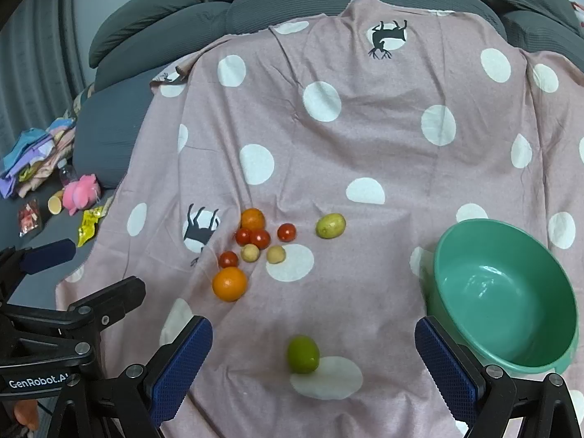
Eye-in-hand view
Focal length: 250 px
Prompt: Hey, how wide's the lime (centimeters)? Answer in JSON.
Response: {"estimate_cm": 3.3}

Prompt: How far does the camera sit from the lime (centimeters)? Answer in JSON.
Response: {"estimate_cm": 23.1}

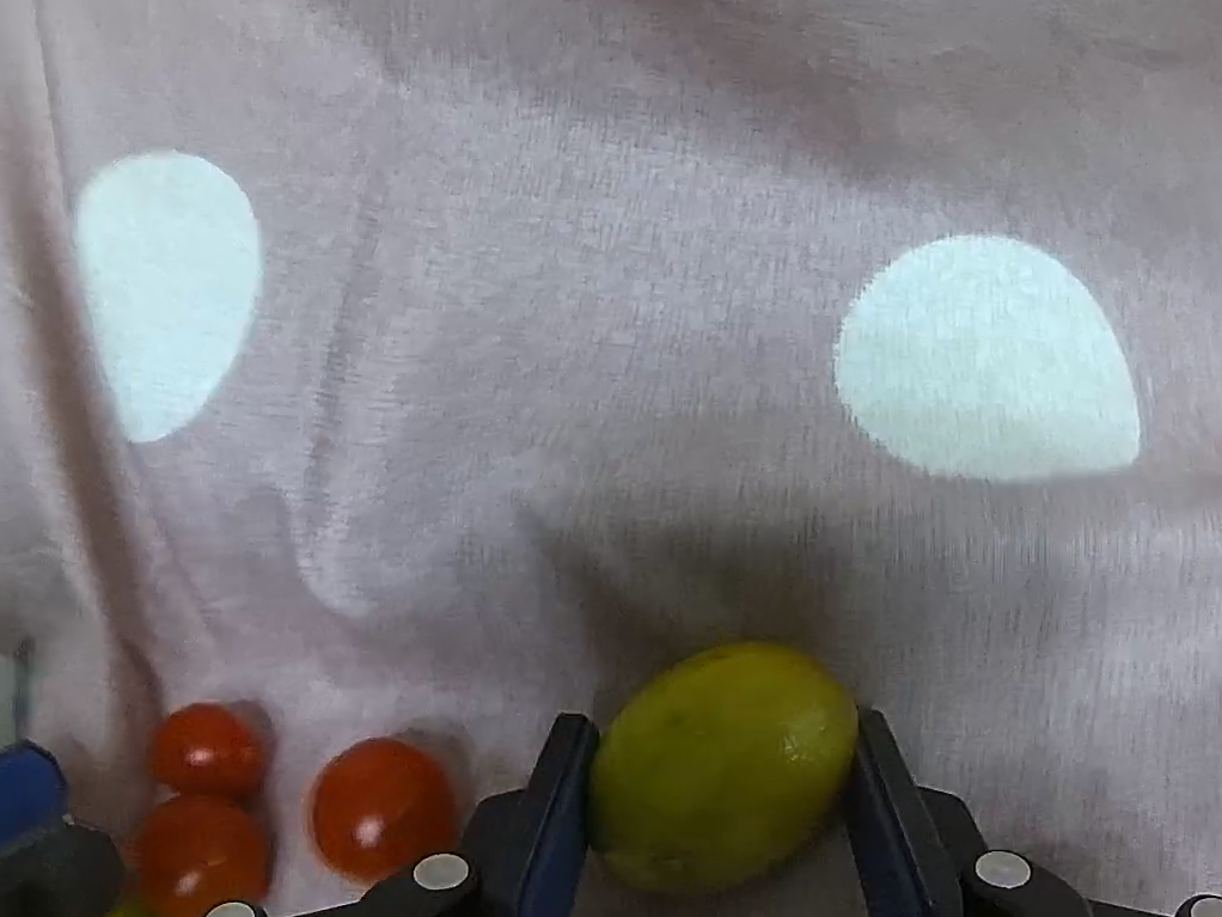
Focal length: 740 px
Prompt: Hey, how wide's the yellow-green fruit (centimeters)? Answer in JSON.
Response: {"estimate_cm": 4.5}

Prompt: How far does the camera sit from the yellow-green fruit (centimeters)? Answer in JSON.
Response: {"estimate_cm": 10.0}

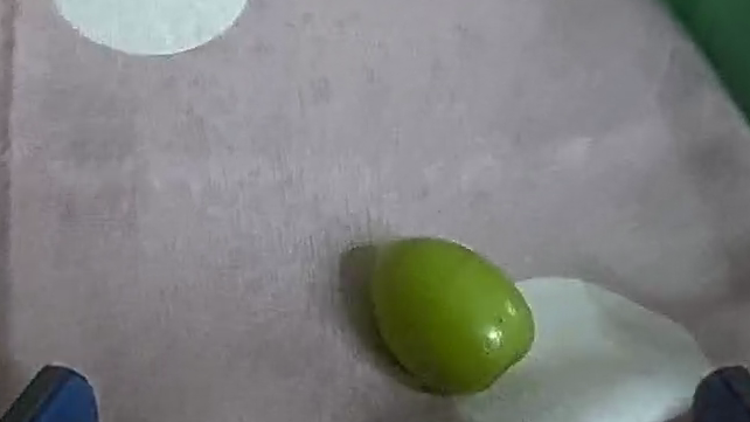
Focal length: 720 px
Prompt: Hey, how wide's the green fruit (centimeters)? Answer in JSON.
Response: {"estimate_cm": 4.3}

Prompt: How far does the camera sit from the spotted cloth (centimeters)? Answer in JSON.
Response: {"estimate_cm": 19.7}

